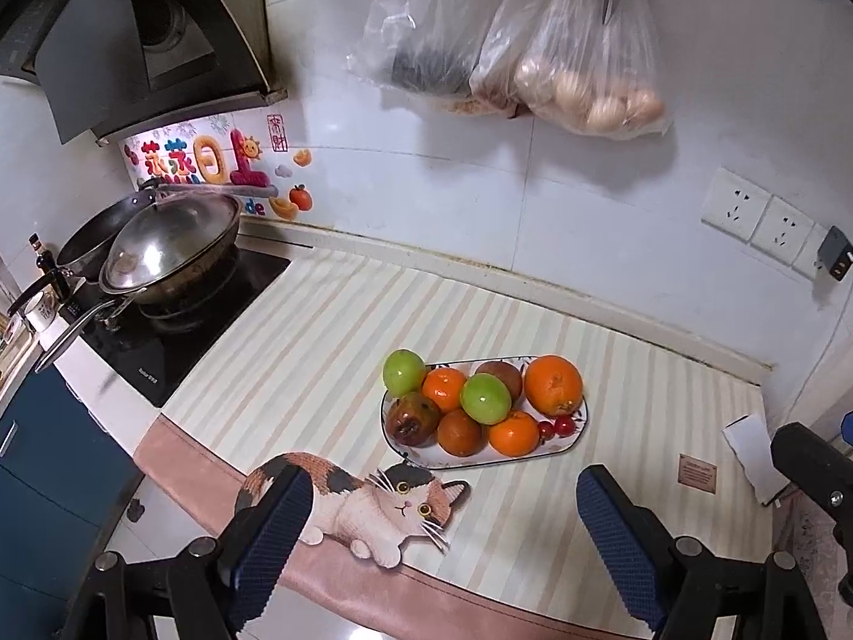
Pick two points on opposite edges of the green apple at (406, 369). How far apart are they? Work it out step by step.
Physical size ≈ 5.6 cm
Edge pixels: (382, 378), (424, 364)
Size in pixels = √((424 − 382)² + (378 − 364)²) = 44 px
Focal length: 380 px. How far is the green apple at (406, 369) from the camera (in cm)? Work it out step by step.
Depth = focal length × physical size ÷ size in pixels = 380 × 5.6 ÷ 44 = 48.4 cm
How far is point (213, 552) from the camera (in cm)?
6.9
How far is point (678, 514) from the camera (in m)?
0.420
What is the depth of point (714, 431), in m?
0.499
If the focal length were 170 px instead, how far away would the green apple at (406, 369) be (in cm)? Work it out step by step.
Depth = focal length × physical size ÷ size in pixels = 170 × 5.6 ÷ 44 = 21.6 cm
